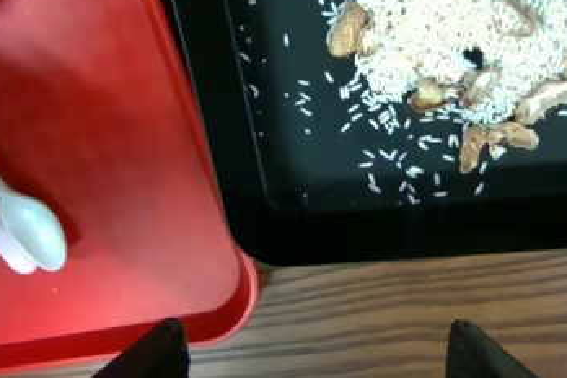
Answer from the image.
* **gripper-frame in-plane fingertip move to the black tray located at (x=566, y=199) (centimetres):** 12.6 right / 6.2 down
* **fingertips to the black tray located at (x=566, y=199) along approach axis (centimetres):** 16.1
